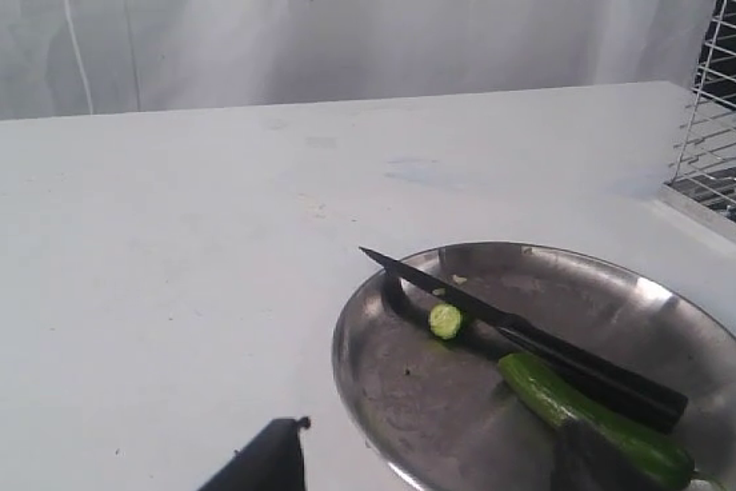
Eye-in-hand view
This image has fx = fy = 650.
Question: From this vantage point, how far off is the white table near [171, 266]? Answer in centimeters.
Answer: 43.9 centimetres

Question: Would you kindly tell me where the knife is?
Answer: The knife is in the round metal dish, next to the long green vegetable.

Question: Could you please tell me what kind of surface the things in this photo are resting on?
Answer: They are resting on a flat white surface, like a tabletop.

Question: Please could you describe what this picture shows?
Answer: The picture shows a round metal dish on a white surface, holding a black knife, a long green vegetable and a small cut piece, with a wire rack at the right edge.

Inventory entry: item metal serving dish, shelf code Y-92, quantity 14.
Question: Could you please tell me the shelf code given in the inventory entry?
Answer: The shelf code is Y-92.

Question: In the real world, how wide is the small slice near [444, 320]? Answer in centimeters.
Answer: 2.2 centimetres

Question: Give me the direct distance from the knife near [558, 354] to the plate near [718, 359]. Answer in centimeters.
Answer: 9.7 centimetres

